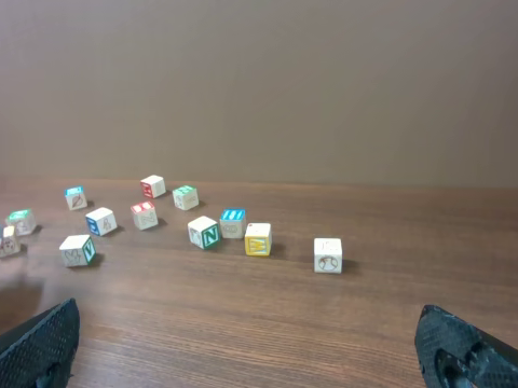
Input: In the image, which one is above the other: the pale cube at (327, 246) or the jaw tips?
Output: In the image, the pale cube at (327, 246) is above the jaw tips.
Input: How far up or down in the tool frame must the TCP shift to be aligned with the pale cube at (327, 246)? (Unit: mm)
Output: Shift 149 mm down.
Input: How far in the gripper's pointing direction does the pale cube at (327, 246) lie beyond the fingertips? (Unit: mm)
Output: It's 266 mm.
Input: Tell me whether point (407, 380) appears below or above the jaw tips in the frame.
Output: Point (407, 380) appears below the jaw tips in the frame.
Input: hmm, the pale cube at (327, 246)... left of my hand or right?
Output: right
